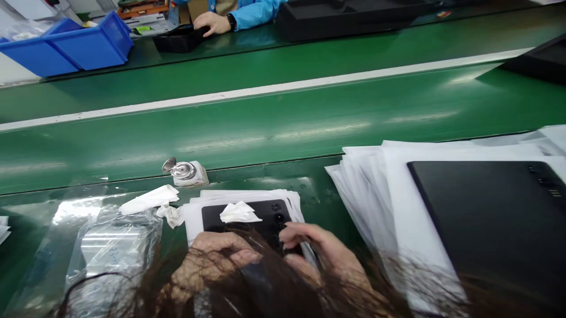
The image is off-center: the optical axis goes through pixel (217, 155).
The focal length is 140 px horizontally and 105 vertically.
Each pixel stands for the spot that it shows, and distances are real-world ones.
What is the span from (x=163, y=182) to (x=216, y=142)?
0.620ft

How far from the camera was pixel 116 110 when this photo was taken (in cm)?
47.7

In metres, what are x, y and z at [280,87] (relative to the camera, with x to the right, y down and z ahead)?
(0.197, -0.282, 0.437)

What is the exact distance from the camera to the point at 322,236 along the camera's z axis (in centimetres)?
16.7

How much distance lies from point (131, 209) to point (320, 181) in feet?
1.370

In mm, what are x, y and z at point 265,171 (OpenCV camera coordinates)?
(109, 48, 319)

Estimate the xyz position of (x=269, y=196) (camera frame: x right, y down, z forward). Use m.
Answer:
(0.099, 0.103, 0.267)

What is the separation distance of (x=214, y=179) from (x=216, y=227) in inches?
4.70

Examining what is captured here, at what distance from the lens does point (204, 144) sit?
1.253ft

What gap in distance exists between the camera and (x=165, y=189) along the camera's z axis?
316 millimetres

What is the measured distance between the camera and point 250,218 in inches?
9.70

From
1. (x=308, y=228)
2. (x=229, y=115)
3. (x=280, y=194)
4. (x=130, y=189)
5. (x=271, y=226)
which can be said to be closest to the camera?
(x=308, y=228)

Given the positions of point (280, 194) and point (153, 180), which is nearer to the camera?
point (280, 194)

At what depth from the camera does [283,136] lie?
0.366 metres

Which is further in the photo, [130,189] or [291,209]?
[130,189]

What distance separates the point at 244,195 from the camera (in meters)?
0.273

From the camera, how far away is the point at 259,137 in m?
0.373

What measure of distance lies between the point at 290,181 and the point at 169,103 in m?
0.463

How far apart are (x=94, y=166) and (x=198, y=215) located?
0.351 metres

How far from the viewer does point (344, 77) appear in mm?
421

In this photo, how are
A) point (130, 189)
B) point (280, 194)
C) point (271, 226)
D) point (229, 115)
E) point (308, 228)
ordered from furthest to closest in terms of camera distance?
point (229, 115) → point (130, 189) → point (280, 194) → point (271, 226) → point (308, 228)

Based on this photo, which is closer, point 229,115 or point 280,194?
point 280,194

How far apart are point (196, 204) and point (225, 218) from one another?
6.7 centimetres
